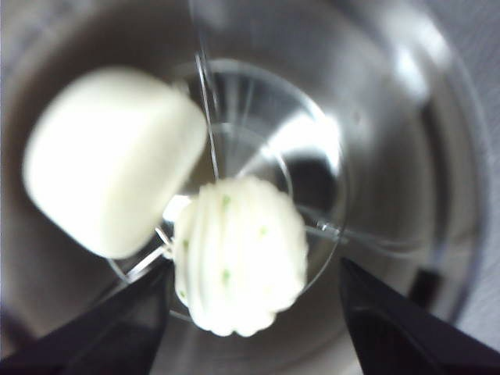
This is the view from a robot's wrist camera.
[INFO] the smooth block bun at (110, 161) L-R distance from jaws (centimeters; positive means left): +4.4
